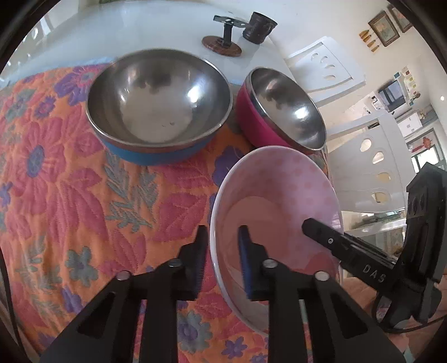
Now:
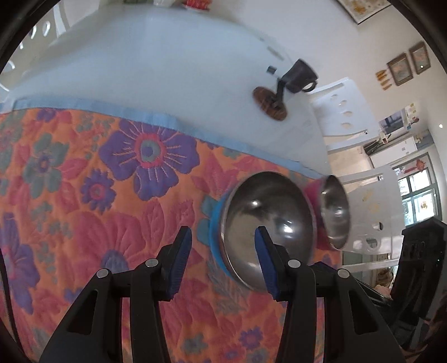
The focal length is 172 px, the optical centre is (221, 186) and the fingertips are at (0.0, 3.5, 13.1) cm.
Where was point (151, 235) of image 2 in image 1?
[67, 128]
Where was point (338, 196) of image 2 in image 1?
[294, 94]
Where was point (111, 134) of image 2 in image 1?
[65, 75]
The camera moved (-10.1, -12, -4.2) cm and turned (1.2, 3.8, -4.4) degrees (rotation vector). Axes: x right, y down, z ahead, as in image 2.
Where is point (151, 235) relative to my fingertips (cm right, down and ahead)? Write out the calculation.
In image 1: (67, 128)
Lens distortion: too large to triangulate
Depth by eye ≈ 15.3 cm
Right of the camera ≈ -6.8 cm
Down from the camera ≈ 4.8 cm
Offset = (right, down, depth) - fingertips = (-6.8, 4.8, 15.3) - (0.0, 3.5, 13.1) = (-6.8, 1.3, 2.2) cm
Between the fingers? no
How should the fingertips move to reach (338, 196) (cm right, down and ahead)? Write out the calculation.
In image 1: (294, 94)
Lens distortion: too large to triangulate
Depth by eye ≈ 24.1 cm
Right of the camera ≈ 19.8 cm
Down from the camera ≈ 1.6 cm
Offset = (right, down, depth) - fingertips = (19.8, 1.6, 24.1) - (0.0, 3.5, 13.1) = (19.8, -1.9, 11.0) cm
Between the fingers? no
